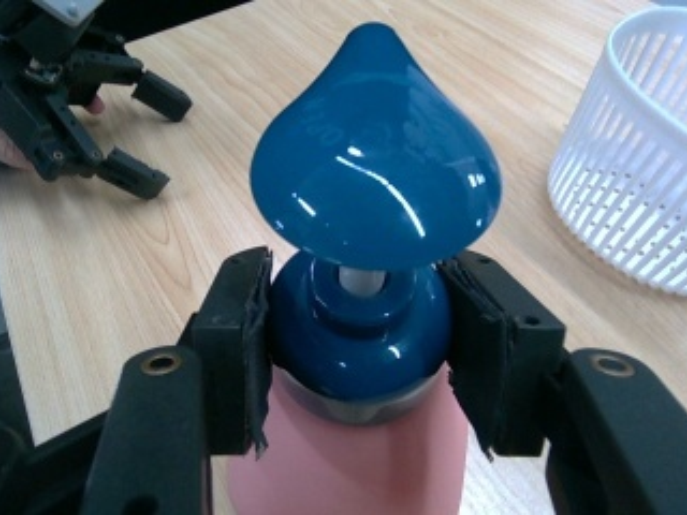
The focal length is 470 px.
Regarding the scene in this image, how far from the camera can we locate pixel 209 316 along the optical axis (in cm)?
7.3

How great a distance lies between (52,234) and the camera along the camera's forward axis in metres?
0.294

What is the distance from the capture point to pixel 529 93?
0.376 m

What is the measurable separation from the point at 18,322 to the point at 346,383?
259 millimetres

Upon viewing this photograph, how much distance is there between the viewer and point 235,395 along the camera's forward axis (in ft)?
0.232

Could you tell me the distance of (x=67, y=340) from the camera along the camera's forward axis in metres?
0.248

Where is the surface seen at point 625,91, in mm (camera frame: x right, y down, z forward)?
(128, -76, 219)

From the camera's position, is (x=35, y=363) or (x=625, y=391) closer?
(x=625, y=391)

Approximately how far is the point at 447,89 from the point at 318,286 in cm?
34.8

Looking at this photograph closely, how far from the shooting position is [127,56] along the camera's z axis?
0.327 meters

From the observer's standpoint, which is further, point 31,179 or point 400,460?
point 31,179

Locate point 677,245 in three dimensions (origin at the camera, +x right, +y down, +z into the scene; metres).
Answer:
(0.159, -0.006, 0.232)

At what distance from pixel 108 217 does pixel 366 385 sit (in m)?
0.281

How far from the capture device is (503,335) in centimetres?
7.3

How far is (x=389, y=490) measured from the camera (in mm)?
88

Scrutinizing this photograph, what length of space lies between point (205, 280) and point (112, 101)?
0.214m

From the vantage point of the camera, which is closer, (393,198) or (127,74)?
(393,198)
